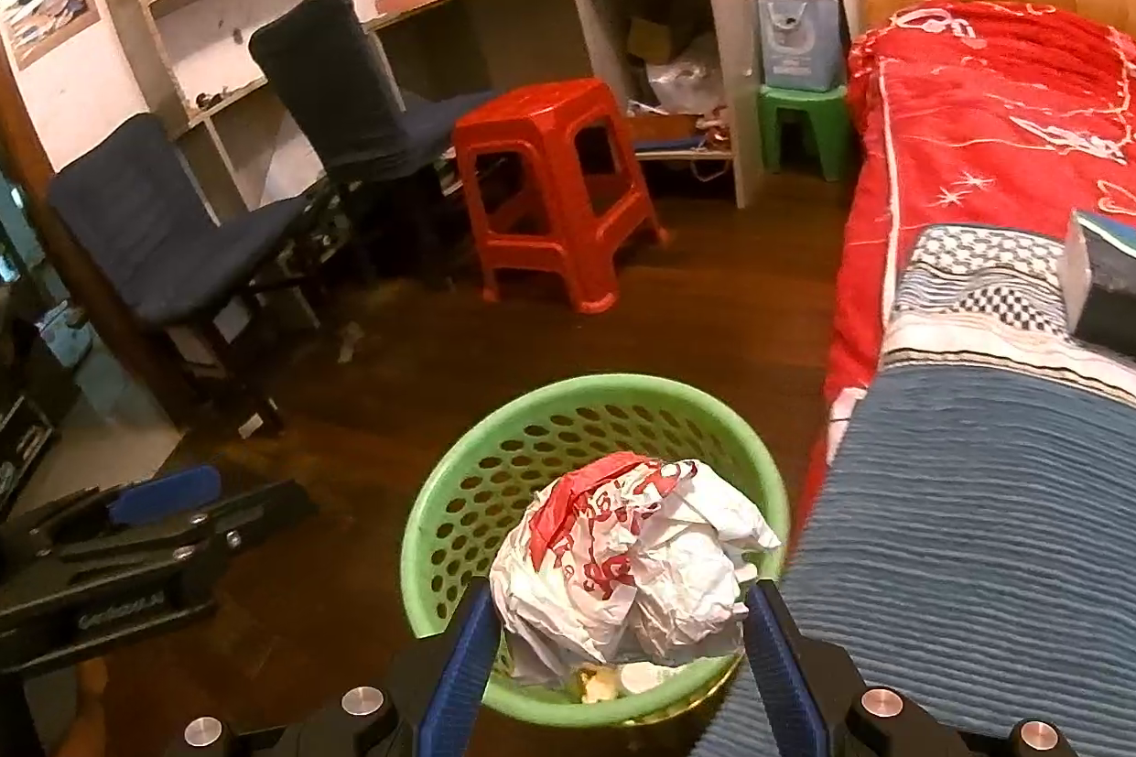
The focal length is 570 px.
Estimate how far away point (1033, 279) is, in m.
0.292
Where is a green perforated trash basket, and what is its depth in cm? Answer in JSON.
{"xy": [443, 517], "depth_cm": 41.9}
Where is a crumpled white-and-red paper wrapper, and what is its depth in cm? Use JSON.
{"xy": [634, 563], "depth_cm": 10.7}
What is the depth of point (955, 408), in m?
0.252
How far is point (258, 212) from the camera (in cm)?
109.2
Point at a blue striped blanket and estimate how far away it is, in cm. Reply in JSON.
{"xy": [1028, 590], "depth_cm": 17.3}
